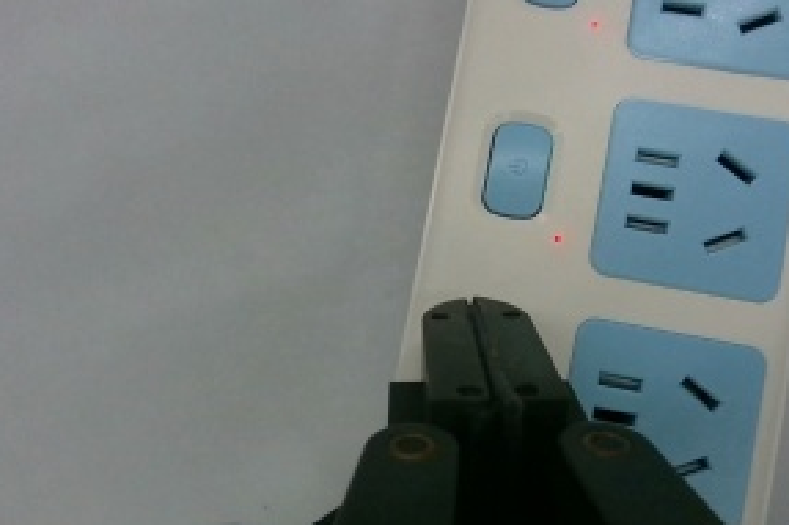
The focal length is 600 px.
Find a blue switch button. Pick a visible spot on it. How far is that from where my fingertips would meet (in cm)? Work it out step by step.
Where the fingertips would meet: pixel (474, 347), depth: about 11.4 cm
Blue switch button: pixel (515, 169), depth: about 11.3 cm
Forward = object depth - fingertip depth = 11.3 - 11.4 = -0.1 cm
Right of the fingertips: about 0.8 cm
Down from the fingertips: about -3.4 cm
Straight-line distance = sqrt(forward^2 + right^2 + down^2) = sqrt((-0.1)^2 + 0.8^2 + (-3.4)^2) = 3.5 cm
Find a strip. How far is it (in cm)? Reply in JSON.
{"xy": [650, 185], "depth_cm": 11.1}
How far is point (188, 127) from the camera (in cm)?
15.0
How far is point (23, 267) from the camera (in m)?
0.150
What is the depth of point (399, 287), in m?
0.143
